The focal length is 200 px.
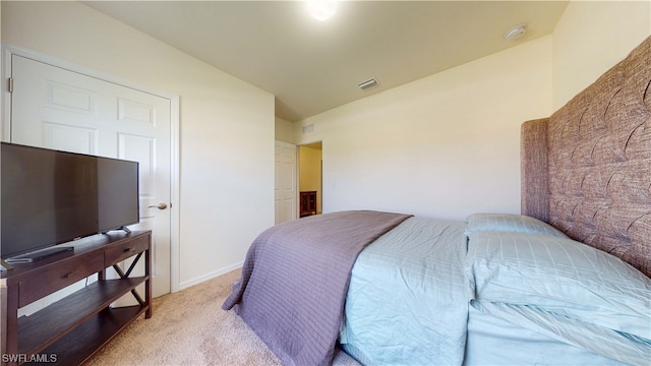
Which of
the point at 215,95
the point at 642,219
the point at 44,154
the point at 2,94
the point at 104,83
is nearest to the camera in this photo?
the point at 642,219

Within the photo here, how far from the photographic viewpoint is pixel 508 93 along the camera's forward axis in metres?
2.11

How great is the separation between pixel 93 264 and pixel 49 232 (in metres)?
0.27

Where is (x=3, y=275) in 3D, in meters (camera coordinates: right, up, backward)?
(-1.36, -0.39, -0.83)

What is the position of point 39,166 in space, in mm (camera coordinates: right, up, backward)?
(-1540, 90, -1051)

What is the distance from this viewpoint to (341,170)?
3559 millimetres

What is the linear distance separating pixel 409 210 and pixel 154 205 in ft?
9.84

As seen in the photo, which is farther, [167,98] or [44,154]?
[167,98]

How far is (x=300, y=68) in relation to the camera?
8.00ft

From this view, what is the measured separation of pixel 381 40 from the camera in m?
1.97

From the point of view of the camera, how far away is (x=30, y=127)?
4.49ft

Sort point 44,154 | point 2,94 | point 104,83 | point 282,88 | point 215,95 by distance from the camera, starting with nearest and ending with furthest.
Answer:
point 44,154 → point 2,94 → point 104,83 → point 215,95 → point 282,88

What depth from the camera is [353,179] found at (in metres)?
3.39

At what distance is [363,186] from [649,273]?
2601 millimetres

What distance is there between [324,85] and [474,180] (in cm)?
231

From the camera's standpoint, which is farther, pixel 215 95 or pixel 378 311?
pixel 215 95

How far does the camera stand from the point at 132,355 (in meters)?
1.26

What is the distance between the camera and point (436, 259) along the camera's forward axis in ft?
3.39

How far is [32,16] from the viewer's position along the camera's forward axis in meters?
1.39

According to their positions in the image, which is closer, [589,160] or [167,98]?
[589,160]

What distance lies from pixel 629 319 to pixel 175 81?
131 inches

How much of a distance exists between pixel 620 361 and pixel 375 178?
2.59 metres

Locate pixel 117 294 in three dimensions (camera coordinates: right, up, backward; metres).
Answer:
(-1.41, -0.75, -1.32)
